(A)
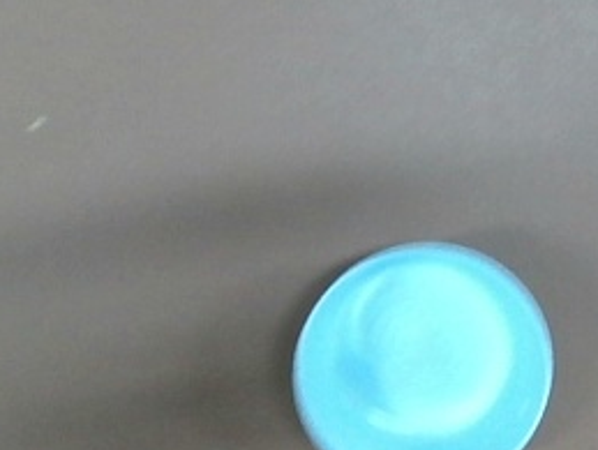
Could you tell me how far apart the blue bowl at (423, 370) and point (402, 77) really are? About 150 millimetres.
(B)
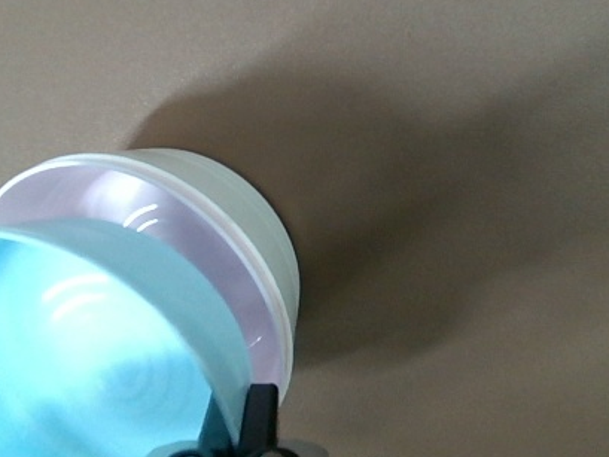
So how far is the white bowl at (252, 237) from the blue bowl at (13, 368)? About 91 millimetres.
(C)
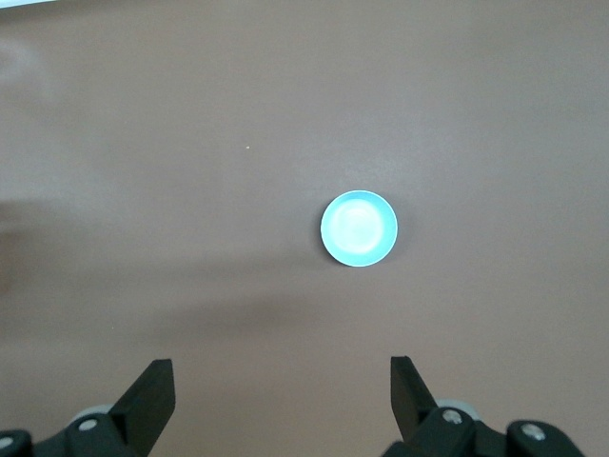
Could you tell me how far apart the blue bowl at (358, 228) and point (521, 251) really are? About 280 millimetres.
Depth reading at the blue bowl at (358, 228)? About 617 millimetres.
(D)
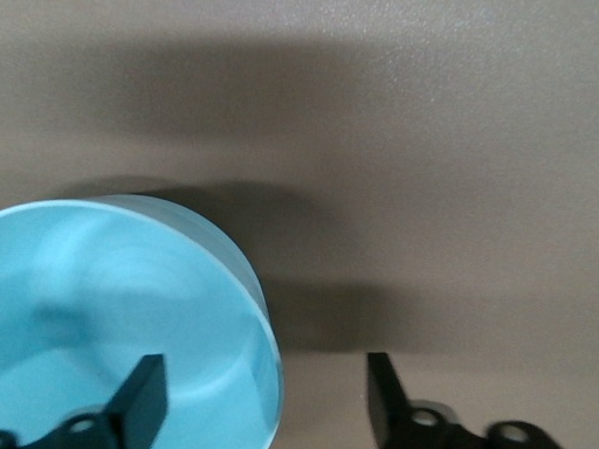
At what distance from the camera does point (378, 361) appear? About 149 millimetres.
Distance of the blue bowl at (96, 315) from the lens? About 189 millimetres.
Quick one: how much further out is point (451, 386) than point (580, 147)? About 36 millimetres.
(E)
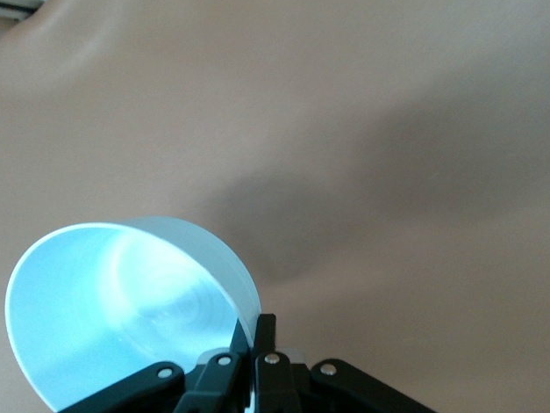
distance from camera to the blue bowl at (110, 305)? About 194 millimetres.
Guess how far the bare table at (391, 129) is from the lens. About 293 millimetres.
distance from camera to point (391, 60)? About 276 millimetres.
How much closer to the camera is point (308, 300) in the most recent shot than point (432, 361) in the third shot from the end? 274 millimetres.
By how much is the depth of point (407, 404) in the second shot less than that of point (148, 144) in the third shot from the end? 386 millimetres.
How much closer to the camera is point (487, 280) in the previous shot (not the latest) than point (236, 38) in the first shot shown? 276 millimetres.
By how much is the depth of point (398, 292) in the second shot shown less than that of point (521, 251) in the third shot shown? 401 millimetres.
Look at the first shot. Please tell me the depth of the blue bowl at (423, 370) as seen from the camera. About 458 millimetres.
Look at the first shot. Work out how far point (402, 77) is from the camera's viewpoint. About 445 millimetres.
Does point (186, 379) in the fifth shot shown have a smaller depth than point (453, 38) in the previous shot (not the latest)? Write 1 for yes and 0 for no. 1
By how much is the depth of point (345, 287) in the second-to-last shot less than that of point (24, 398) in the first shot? 306 millimetres.
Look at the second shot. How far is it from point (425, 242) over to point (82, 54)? About 147 millimetres.
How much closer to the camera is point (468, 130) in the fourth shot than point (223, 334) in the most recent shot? 36 millimetres.
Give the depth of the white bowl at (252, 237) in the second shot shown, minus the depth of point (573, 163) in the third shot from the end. -411 millimetres.
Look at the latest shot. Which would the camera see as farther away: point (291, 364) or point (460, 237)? Point (460, 237).
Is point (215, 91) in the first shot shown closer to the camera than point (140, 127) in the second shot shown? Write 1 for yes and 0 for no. 0
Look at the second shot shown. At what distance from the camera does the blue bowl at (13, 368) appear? About 190 millimetres.
